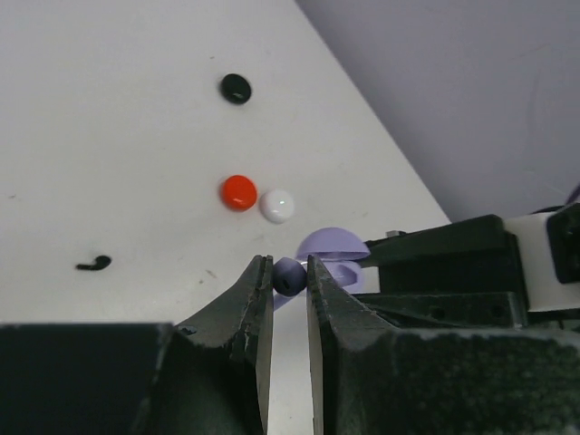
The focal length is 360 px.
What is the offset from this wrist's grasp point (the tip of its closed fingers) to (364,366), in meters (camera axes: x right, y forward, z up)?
(0.009, -0.105, 0.000)

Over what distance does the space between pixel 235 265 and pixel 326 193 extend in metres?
0.206

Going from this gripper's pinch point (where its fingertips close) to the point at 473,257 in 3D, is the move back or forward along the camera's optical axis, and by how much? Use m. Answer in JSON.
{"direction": "forward", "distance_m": 0.083}

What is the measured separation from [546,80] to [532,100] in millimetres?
34

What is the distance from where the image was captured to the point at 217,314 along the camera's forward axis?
0.085 meters

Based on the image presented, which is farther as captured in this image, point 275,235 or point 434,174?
point 434,174

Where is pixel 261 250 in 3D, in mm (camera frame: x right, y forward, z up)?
(-39, 476, -39)

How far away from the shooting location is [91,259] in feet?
1.204

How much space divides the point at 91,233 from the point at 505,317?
381 millimetres

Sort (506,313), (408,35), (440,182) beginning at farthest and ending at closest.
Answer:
(440,182) → (408,35) → (506,313)

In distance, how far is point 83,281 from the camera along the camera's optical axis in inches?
14.04

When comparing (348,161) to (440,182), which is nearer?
(348,161)

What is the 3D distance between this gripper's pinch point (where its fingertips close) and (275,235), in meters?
0.348

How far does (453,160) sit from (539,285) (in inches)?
21.55

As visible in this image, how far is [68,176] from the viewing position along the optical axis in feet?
1.262

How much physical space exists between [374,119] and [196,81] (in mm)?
368

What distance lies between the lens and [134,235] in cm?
39.8

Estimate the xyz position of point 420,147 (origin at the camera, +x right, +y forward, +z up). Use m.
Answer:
(0.272, 0.736, 0.154)

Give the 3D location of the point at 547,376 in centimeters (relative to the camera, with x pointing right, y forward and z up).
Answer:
(2.2, 3.1, -1.4)

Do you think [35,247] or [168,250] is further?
[168,250]

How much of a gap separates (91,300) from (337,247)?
0.908 feet

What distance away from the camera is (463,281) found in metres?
0.236

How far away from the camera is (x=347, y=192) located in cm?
60.2

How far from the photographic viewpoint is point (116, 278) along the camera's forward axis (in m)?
0.373

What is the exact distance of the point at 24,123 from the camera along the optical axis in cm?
38.0

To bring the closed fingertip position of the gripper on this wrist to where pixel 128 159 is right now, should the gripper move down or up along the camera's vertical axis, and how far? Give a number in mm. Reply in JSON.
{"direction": "up", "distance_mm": 93}

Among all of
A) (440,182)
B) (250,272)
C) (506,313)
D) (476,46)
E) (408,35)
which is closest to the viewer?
(250,272)
